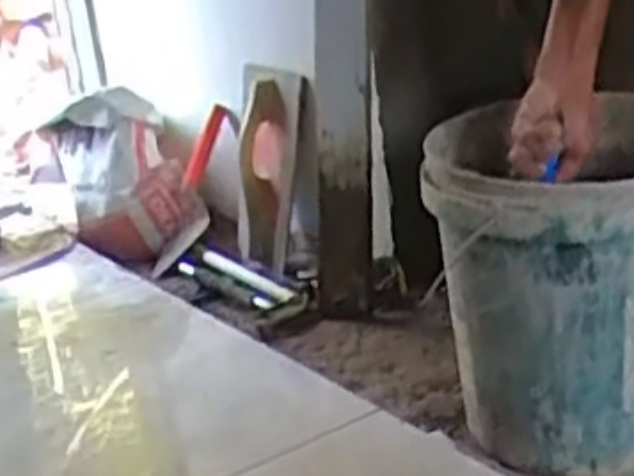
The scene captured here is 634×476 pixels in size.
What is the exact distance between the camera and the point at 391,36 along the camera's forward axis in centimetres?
118.8

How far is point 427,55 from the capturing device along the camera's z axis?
127.1 centimetres

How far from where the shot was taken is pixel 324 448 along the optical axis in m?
1.086

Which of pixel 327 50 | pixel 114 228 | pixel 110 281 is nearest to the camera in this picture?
pixel 327 50

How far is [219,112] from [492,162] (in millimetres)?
565

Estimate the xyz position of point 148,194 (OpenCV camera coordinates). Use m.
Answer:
(-0.268, -0.069, 1.711)

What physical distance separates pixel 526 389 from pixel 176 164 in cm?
97.6

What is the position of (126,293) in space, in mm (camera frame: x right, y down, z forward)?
(-275, 81, 1561)

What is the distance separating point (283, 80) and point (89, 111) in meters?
0.497

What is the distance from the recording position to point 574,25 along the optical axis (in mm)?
990

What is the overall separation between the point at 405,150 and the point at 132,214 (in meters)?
0.612

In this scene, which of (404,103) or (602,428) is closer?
(602,428)

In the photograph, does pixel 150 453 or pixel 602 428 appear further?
pixel 150 453

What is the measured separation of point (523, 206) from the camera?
35.99 inches

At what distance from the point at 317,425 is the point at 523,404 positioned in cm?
21.9

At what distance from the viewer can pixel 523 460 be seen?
1.048m

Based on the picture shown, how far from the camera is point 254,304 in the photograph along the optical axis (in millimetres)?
1504

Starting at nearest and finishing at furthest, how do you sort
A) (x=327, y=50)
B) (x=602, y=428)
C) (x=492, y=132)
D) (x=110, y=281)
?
1. (x=602, y=428)
2. (x=492, y=132)
3. (x=327, y=50)
4. (x=110, y=281)

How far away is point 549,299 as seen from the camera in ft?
3.150

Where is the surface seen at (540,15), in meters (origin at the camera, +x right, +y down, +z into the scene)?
(0.242, -0.241, 1.165)

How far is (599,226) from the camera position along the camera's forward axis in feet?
2.936

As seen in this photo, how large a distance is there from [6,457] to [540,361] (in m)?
0.561

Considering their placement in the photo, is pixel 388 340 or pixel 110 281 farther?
pixel 110 281
